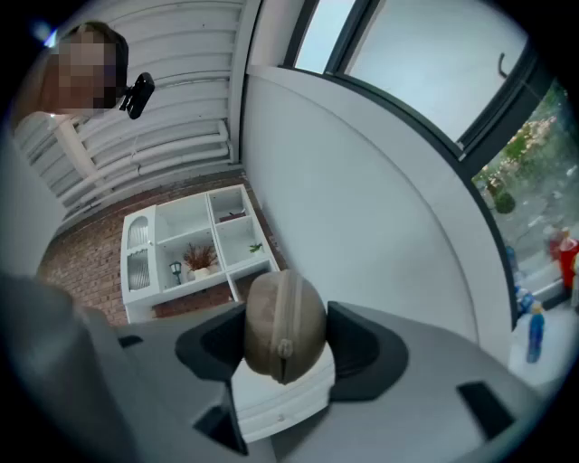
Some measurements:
Input: Which is the more faraway one, the spot at (x=256, y=109) or the case at (x=284, y=325)?
Output: The spot at (x=256, y=109).
Input: Report the depth difference of the spot at (x=261, y=148) with respect to the spot at (x=174, y=206). Use centimetres.
Output: 19 cm.
Input: Find the real distance, not the image one, between the spot at (x=174, y=206) and the spot at (x=363, y=192). Use centimetres.
Output: 122 cm.
